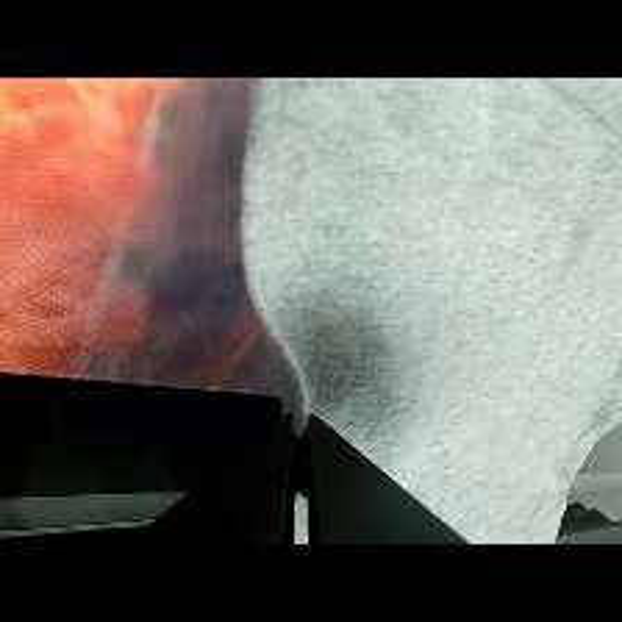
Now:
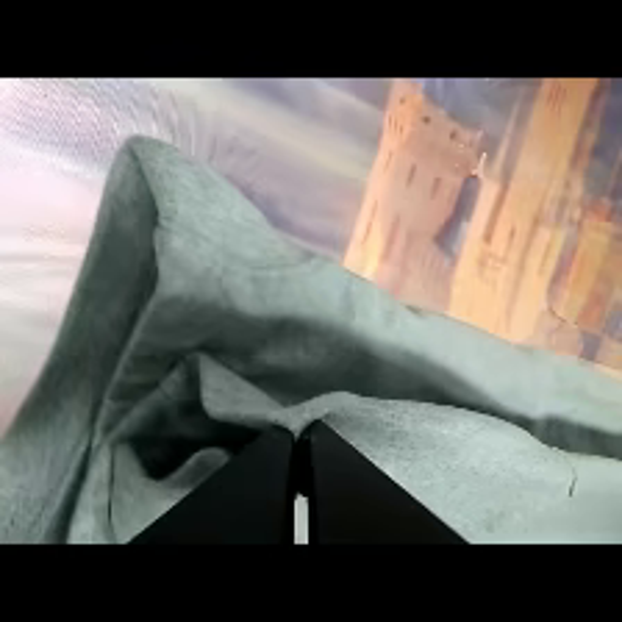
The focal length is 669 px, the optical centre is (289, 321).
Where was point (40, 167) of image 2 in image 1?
out of view
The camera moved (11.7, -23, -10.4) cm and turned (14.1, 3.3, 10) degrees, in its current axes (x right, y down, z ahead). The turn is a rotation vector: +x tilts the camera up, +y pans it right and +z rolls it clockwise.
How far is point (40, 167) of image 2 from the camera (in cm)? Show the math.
Match in image 1: out of view, so can't triangulate
Depth: about 18.9 cm
